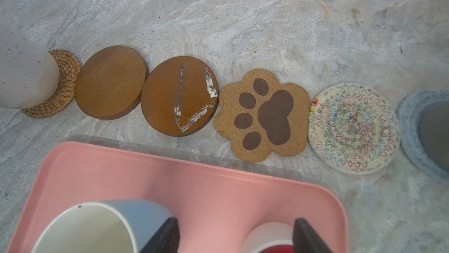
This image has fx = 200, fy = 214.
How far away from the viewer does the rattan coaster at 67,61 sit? 31.5 cm
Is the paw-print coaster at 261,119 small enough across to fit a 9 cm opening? nope
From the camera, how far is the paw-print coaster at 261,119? 26.3 cm
